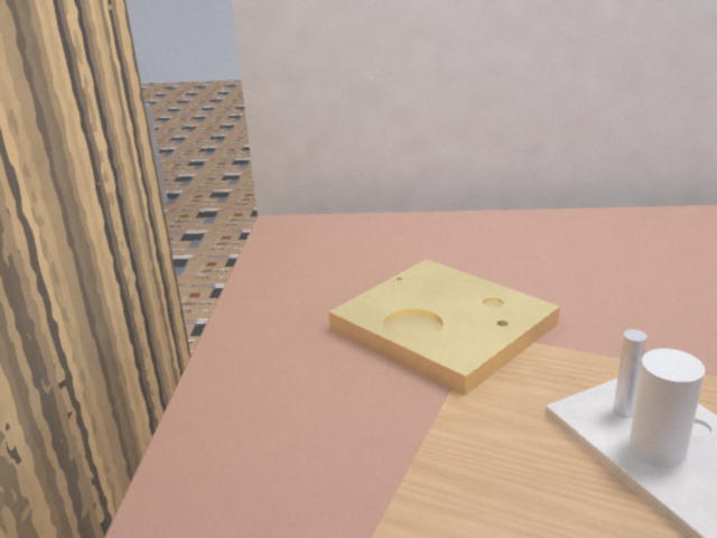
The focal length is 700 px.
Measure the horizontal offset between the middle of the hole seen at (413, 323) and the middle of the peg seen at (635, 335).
18.9 cm
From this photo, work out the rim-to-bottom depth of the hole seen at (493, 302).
0.3 cm
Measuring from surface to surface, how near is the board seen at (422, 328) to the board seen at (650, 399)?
5.9 cm
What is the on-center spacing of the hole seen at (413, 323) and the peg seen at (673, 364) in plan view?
22.3 cm
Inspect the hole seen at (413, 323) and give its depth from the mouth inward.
0.6 cm
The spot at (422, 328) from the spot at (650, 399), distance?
22.0 cm
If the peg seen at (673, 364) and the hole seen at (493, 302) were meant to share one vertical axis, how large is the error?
20.7 cm
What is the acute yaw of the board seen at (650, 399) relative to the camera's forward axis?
25°
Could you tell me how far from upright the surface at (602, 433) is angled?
90°
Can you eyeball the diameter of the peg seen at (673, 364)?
3.7 cm
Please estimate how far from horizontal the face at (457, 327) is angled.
0°
